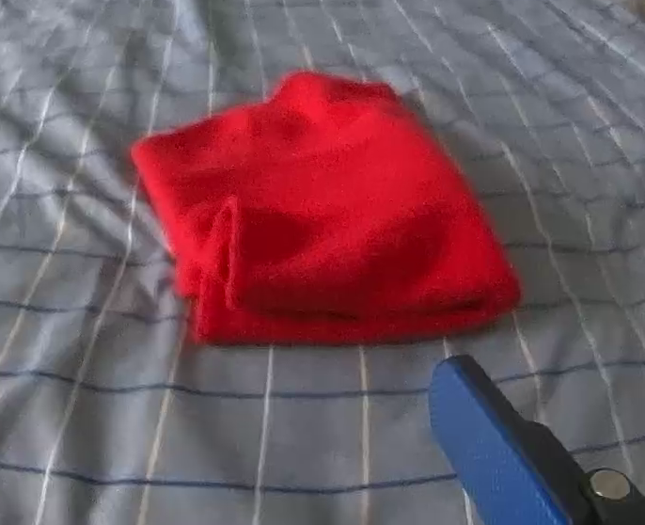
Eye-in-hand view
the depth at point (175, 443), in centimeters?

approximately 26.3cm

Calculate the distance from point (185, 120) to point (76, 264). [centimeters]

approximately 17.9cm

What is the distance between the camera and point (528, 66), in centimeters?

approximately 60.5cm

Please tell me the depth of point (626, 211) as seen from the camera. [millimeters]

approximately 441mm

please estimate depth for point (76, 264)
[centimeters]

approximately 34.0cm

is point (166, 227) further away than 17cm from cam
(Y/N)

Y

